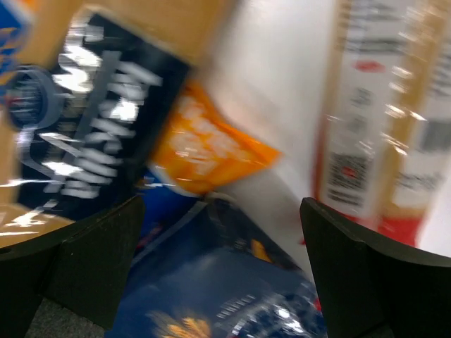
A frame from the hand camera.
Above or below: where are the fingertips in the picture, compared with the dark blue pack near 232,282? above
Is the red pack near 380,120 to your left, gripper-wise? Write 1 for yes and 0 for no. 0
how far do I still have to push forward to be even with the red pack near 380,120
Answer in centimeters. 4.4
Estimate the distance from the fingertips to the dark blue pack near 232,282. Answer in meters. 0.068
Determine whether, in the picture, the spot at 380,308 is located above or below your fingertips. below
